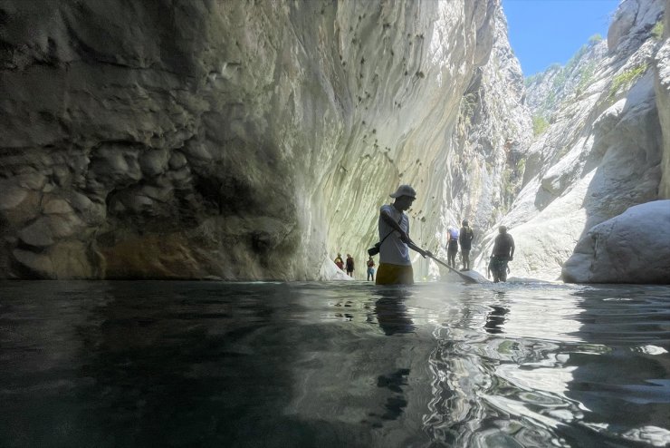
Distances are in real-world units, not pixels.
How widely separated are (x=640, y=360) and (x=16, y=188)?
5558mm

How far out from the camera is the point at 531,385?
99cm

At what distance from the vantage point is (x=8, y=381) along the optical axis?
3.39 feet

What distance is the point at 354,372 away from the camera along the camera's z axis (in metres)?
1.13

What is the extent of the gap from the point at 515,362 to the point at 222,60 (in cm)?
515

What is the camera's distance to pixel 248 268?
6.23 metres

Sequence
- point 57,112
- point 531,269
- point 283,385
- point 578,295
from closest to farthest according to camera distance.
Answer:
point 283,385
point 578,295
point 57,112
point 531,269

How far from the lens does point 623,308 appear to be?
8.59 ft

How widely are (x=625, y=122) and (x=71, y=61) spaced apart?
18.0 m

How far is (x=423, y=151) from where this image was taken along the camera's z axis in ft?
47.9

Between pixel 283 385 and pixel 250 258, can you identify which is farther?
pixel 250 258

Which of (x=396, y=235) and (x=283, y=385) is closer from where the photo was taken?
(x=283, y=385)

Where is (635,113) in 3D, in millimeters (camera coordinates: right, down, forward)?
(10645, -3902, 16641)

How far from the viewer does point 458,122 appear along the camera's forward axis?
28.7m

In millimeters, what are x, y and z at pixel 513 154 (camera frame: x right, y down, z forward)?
(15638, -6057, 41031)

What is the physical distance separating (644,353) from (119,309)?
7.14 ft

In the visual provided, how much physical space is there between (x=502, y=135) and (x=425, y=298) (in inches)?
1542

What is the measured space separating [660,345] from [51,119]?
18.1ft

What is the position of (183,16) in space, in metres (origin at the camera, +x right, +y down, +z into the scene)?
(-1.68, -2.29, 5.20)

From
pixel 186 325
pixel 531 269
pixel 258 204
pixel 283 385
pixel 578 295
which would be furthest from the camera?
pixel 531 269

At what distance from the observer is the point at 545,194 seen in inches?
902

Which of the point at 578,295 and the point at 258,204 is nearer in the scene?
the point at 578,295

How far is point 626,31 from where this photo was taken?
27.2 metres
